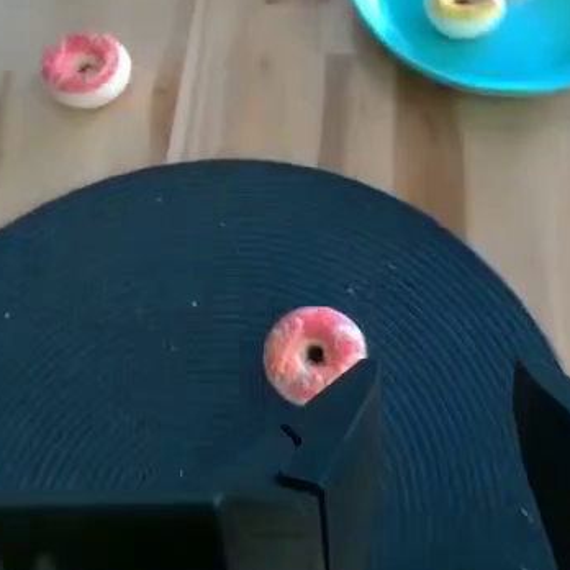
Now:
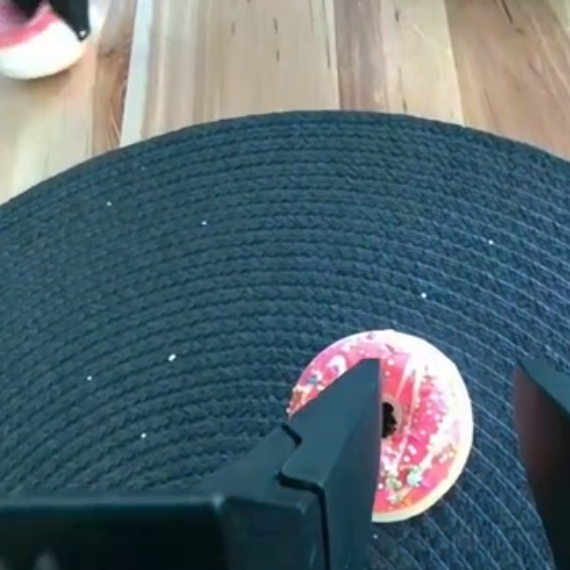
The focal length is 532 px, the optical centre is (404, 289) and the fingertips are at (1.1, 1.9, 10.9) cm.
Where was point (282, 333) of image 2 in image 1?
[262, 299]
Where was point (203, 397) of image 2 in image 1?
[211, 329]
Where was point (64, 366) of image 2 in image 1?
[120, 299]
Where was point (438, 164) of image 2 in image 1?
[371, 214]
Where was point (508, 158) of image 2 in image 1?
[414, 220]
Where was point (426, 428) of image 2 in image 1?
[340, 359]
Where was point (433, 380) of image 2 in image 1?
[347, 337]
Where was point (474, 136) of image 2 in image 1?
[396, 203]
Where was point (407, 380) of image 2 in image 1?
[333, 334]
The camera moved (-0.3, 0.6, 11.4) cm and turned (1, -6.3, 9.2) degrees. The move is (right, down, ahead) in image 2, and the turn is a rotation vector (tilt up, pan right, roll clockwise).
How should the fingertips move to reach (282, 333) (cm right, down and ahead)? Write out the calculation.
In image 1: (262, 299)
Lens distortion: small
With the camera's turn undone = (262, 299) rotated by (-1, 6.3, -9.2) degrees = (327, 325)
Disparity in x = 327 - 282 = 45 px
Pixels from centre = 327 - 404 = -77 px
Depth = (focal length * move right - pixels from centre * move ahead) / disparity = (532 * (-0.3) - (-77) * 11.4) / 45 = (-159.6 - (-877.8)) / 45 = 718.2 / 45 = 16.0 cm
Right of the camera = (x - centre x) * depth / focal length = (282 - 404) * 16.0 / 532 = -3.7 cm
Down from the camera = (y - centre y) * depth / focal length = (333 - 289) * 16.0 / 532 = 1.3 cm
From the fingertips = (right, down, depth) - fingertips = (-3.7, 1.3, 16.0) - (1.1, 1.9, 10.9) = (-4.8, -0.6, 5.1) cm
Between the fingers? no
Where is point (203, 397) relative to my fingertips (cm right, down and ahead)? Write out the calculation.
In image 1: (211, 329)
Lens distortion: small
With the camera's turn undone = (211, 329) rotated by (-1, 6.3, -9.2) degrees = (284, 362)
Disparity in x = 284 - 203 = 81 px
Pixels from centre = 284 - 404 = -120 px
Depth = (focal length * move right - pixels from centre * move ahead) / disparity = (532 * (-0.3) - (-120) * 11.4) / 81 = (-159.6 - (-1368)) / 81 = 1208.4 / 81 = 14.9 cm
Right of the camera = (x - centre x) * depth / focal length = (203 - 404) * 14.9 / 532 = -5.6 cm
Down from the camera = (y - centre y) * depth / focal length = (397 - 289) * 14.9 / 532 = 3.0 cm
From the fingertips = (right, down, depth) - fingertips = (-5.6, 3.0, 14.9) - (1.1, 1.9, 10.9) = (-6.7, 1.1, 4.0) cm
Between the fingers? no
